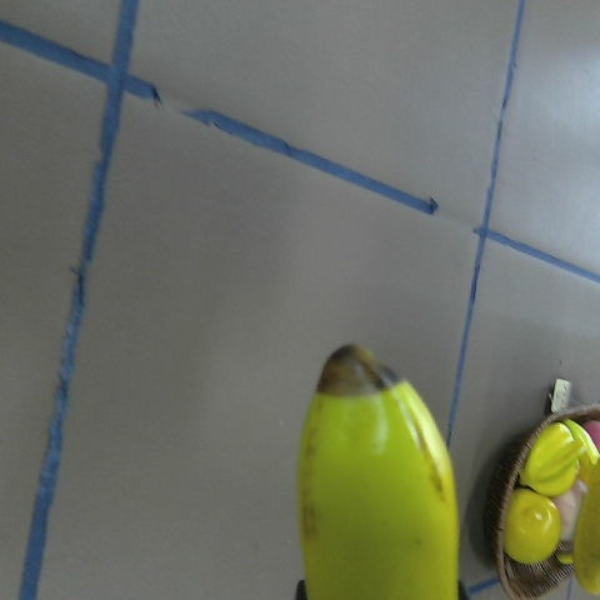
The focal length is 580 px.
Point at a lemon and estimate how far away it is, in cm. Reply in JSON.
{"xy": [533, 531], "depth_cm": 62.2}
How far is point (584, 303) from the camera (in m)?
0.805
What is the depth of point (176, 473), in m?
0.383
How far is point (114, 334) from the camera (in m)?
0.343
